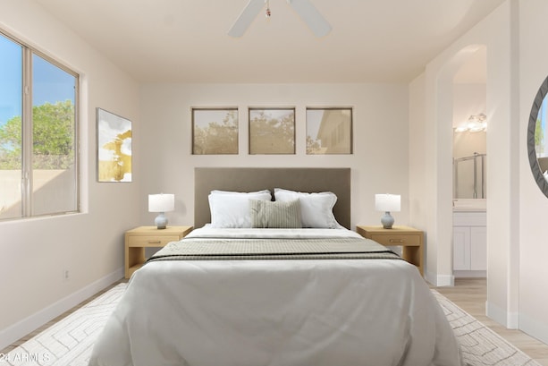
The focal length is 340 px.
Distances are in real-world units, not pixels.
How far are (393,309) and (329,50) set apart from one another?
272 cm

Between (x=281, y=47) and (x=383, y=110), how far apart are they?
195 cm

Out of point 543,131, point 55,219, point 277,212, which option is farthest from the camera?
point 277,212

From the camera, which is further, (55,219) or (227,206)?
(227,206)

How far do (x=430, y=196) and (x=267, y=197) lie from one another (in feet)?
6.48

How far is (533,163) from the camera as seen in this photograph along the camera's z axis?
2.62 metres

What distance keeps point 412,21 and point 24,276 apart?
151 inches

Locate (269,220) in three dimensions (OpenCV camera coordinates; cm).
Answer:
(-5, 41, 372)

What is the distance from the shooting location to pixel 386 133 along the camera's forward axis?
4.83m

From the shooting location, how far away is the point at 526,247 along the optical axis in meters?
2.71

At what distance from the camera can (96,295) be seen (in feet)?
11.8

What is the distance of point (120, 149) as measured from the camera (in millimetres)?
4204

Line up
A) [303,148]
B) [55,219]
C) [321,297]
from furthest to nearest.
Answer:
1. [303,148]
2. [55,219]
3. [321,297]

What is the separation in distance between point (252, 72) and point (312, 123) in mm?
1121

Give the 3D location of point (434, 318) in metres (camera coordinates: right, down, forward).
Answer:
(0.98, 0.82, 2.09)

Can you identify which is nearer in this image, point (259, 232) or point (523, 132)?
point (523, 132)

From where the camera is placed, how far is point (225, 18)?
118 inches

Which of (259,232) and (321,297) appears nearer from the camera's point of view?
(321,297)

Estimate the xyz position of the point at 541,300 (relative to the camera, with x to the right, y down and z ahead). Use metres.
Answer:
(1.99, 0.87, 2.57)

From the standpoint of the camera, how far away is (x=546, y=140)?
2.50m

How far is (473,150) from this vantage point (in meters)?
4.71

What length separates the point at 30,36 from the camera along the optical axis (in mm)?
2703

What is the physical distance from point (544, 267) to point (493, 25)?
202 centimetres
